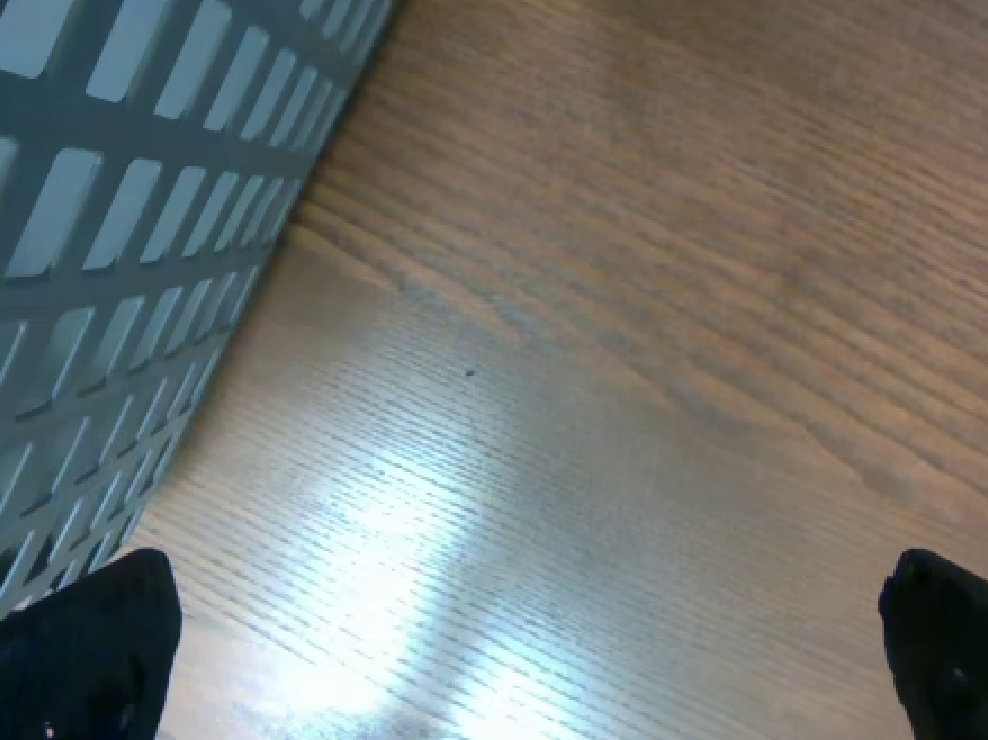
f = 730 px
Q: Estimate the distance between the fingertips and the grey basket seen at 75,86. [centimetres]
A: 11.1 centimetres
